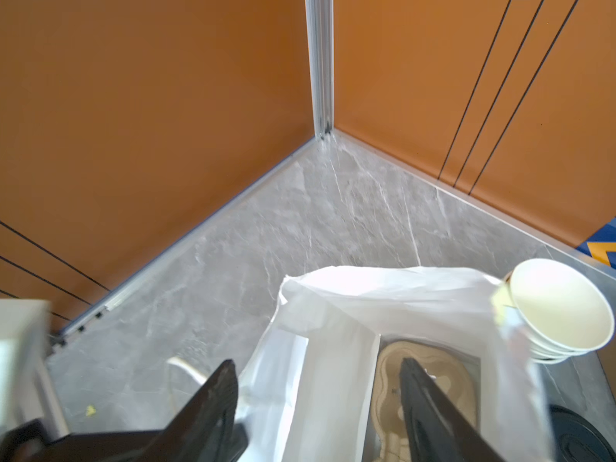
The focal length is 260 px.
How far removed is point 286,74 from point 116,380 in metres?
0.608

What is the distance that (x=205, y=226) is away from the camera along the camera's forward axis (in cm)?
55.9

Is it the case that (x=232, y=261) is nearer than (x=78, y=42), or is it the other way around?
(x=78, y=42)

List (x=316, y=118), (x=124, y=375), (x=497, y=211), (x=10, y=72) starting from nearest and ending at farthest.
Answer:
(x=10, y=72) < (x=124, y=375) < (x=497, y=211) < (x=316, y=118)

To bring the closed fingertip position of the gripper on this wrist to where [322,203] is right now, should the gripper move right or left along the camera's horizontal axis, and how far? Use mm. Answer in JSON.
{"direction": "right", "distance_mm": 28}

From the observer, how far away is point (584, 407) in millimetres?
329

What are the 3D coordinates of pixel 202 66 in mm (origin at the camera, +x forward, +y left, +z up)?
(437, 177, 260)

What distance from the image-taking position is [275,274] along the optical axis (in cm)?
47.8

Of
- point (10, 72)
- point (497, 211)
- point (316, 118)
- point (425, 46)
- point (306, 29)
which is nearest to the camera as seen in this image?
point (10, 72)

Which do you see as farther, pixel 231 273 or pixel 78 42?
pixel 231 273

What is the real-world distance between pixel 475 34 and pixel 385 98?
20.2 centimetres

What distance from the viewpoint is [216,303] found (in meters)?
0.457

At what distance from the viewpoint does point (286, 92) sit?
1.952 feet

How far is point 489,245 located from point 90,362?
0.697 m

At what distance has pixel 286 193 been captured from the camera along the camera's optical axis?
1.923ft

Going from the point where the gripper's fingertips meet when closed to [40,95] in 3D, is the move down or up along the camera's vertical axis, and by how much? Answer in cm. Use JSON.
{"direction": "up", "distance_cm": 20.4}

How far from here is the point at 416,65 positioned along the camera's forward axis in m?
0.479

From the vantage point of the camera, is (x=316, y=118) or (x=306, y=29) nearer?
(x=306, y=29)

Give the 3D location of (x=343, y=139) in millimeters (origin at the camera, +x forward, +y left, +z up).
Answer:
(673, -95, 227)

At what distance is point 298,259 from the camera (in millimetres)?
490

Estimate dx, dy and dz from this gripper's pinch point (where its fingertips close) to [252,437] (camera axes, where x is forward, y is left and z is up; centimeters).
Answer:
(5.3, 3.3, -5.9)

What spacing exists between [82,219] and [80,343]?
19.0 cm

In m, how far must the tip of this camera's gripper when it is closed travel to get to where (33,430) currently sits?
0.155

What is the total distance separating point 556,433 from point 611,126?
0.383 m

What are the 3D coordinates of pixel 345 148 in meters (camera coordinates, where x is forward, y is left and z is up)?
(0.654, -0.096, 0.198)

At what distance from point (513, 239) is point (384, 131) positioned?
350mm

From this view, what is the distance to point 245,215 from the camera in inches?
22.08
